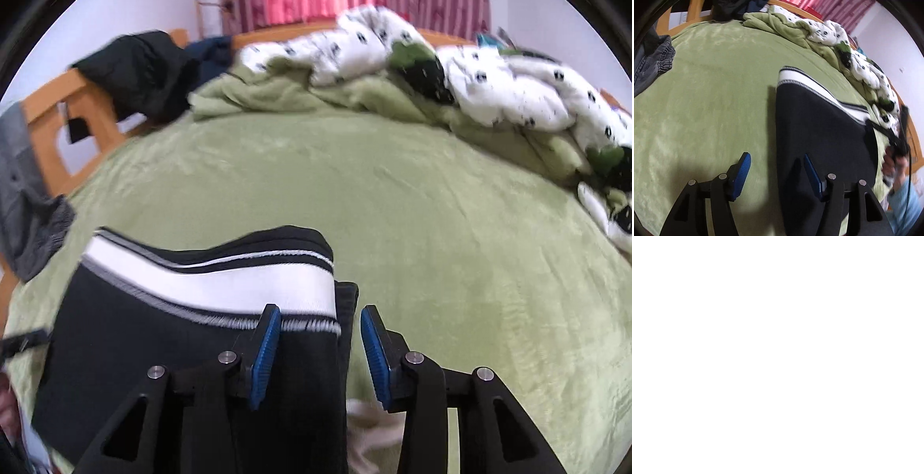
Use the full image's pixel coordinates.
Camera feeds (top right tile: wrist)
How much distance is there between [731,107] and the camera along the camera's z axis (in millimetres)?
176

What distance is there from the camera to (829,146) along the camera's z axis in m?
0.173

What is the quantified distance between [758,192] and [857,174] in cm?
19.3

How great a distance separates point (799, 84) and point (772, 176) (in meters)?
0.158

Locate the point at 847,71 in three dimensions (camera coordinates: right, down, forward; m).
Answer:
(0.486, -0.382, 0.603)

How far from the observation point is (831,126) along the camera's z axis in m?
0.185

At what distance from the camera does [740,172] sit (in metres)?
0.085

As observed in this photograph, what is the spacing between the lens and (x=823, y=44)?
52.4 cm

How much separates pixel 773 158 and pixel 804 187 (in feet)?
0.206

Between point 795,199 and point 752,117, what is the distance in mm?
142

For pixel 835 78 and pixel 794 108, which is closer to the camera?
pixel 794 108

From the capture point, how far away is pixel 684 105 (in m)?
0.138

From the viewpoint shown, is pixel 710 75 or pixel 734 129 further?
pixel 710 75

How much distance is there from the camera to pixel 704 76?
180 millimetres

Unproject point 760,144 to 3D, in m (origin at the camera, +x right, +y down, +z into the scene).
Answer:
(-0.026, 0.027, 0.167)

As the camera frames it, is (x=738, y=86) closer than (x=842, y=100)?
Yes

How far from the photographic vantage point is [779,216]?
120 mm
